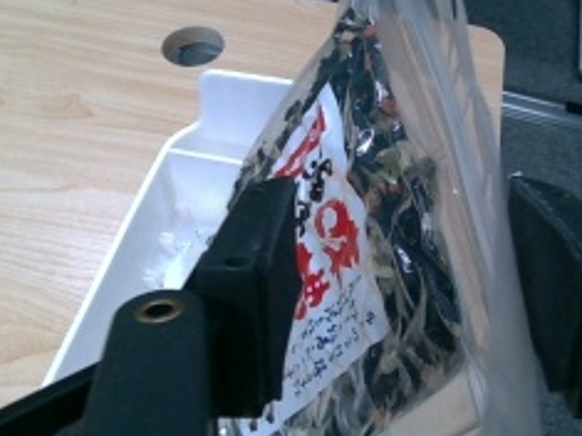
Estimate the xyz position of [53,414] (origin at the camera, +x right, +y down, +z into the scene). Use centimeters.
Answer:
(-2.9, 2.5, 7.1)

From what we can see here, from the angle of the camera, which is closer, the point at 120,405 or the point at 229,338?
the point at 120,405

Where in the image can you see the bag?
[375, 211]

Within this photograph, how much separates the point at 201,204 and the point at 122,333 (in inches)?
10.36

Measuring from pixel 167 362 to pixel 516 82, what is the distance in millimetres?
1383

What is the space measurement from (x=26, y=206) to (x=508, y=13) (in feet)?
4.66

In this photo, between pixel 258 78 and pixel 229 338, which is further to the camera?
pixel 258 78

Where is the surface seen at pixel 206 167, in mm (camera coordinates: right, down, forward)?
(-45, -28, 301)

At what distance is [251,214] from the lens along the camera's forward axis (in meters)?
0.09

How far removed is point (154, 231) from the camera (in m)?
0.31

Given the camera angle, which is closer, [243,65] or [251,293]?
[251,293]

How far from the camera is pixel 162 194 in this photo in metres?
0.31

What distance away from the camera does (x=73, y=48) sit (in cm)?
44.4

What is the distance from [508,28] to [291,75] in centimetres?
119.7

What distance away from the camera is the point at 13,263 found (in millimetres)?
340

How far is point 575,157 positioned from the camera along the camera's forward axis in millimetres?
1134

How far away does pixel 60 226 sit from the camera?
1.157ft

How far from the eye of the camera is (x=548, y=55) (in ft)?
4.33
